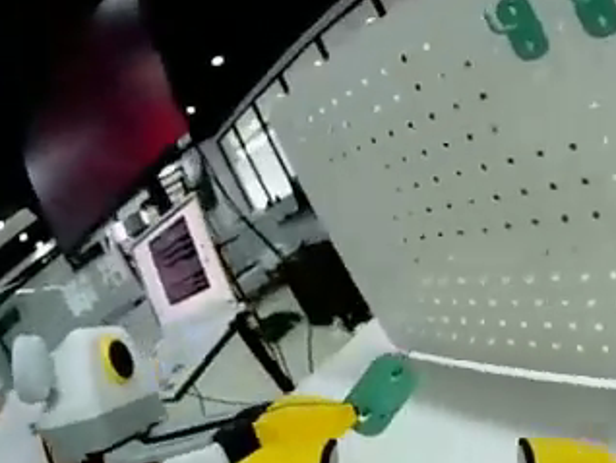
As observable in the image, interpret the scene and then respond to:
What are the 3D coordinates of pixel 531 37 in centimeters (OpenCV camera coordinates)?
(12.9, -12.4, 20.5)

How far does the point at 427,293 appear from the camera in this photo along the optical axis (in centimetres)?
42.8

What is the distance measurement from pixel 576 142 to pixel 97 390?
31.5 centimetres

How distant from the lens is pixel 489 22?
22.3 centimetres

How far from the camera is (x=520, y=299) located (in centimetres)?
32.2

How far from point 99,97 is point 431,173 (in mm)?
651

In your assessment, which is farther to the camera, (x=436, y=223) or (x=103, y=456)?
(x=436, y=223)

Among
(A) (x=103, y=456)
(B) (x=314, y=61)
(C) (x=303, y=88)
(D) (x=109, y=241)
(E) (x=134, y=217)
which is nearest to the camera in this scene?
(A) (x=103, y=456)

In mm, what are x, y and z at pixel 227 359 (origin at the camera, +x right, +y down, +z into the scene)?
(-769, 1117, 3539)

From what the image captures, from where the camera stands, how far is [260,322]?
3.780m

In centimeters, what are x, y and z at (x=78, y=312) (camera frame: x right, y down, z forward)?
(-371.7, 116.1, 565.0)

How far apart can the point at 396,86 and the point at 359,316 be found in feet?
8.084

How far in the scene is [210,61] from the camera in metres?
4.763

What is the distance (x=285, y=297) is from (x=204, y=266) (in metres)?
3.309

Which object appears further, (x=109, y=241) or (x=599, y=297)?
(x=109, y=241)

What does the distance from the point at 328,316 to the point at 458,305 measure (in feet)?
8.062

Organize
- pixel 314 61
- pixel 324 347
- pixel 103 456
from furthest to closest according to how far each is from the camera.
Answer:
pixel 314 61 → pixel 324 347 → pixel 103 456

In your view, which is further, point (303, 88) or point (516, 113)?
point (303, 88)

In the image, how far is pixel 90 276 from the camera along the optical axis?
579.9cm

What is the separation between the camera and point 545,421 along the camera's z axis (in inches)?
11.65

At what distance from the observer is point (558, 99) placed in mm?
211

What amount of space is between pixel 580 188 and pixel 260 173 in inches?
240.81

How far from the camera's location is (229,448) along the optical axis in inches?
6.55
